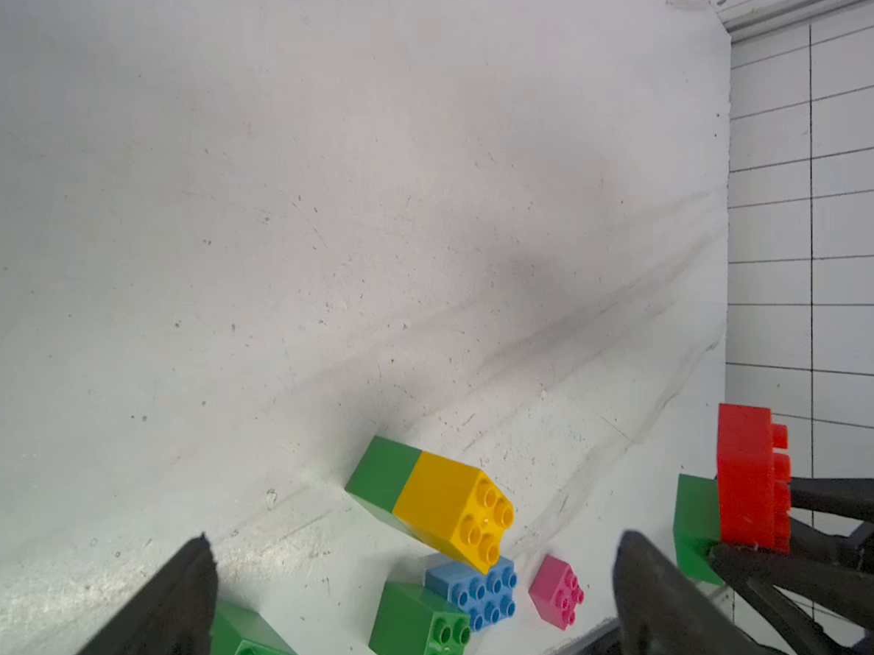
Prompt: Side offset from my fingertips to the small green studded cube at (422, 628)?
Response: Right by 0.014 m.

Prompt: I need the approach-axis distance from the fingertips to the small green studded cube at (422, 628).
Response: Roughly 0.086 m.

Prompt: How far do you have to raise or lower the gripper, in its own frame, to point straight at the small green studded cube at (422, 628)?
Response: Down by 0.176 m.

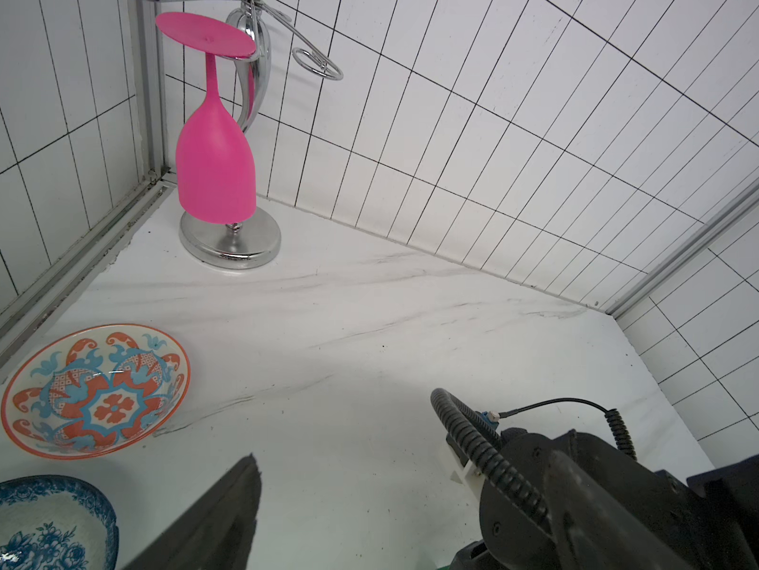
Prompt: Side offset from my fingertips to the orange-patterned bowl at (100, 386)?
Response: Left by 0.281 m.

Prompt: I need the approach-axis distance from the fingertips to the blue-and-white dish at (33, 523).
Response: Roughly 0.074 m.

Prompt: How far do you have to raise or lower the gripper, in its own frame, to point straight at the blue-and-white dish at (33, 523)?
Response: Down by 0.161 m.

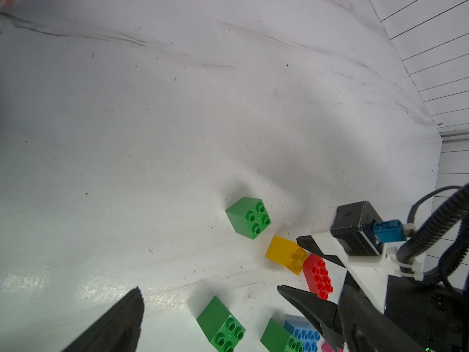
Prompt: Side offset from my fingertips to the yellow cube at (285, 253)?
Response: Right by 0.069 m.

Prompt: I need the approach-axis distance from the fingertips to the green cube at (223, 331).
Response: Roughly 0.058 m.

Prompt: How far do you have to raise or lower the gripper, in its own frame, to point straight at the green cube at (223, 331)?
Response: Down by 0.134 m.

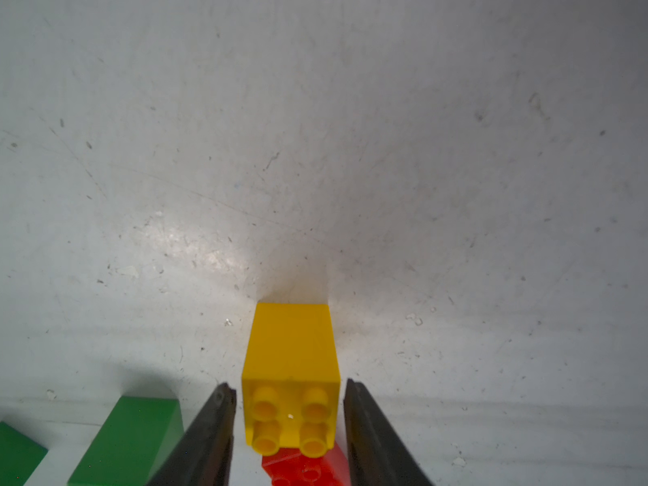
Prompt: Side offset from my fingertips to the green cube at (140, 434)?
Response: Left by 0.075 m.

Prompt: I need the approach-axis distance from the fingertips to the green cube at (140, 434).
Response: Roughly 0.018 m.

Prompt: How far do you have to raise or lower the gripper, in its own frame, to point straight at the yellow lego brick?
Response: Up by 0.012 m.

